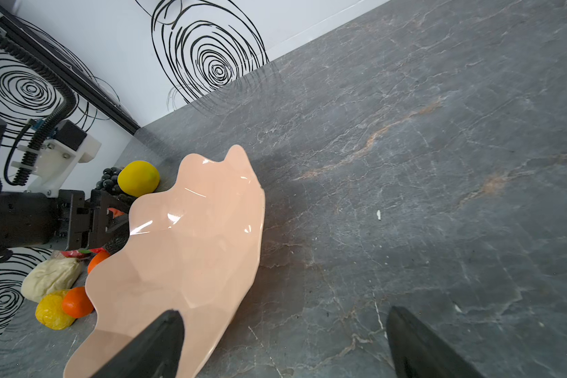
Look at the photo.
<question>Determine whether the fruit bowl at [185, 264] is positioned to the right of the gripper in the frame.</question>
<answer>No</answer>
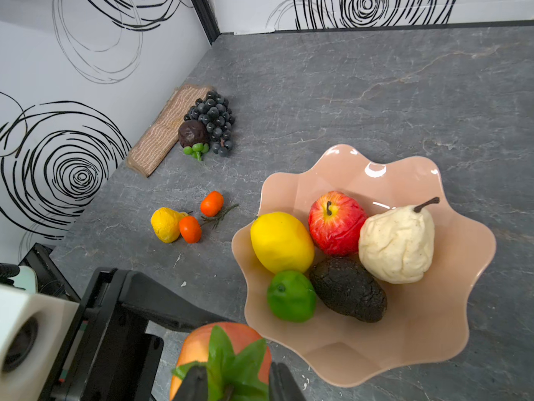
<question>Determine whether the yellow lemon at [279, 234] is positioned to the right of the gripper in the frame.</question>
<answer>Yes</answer>
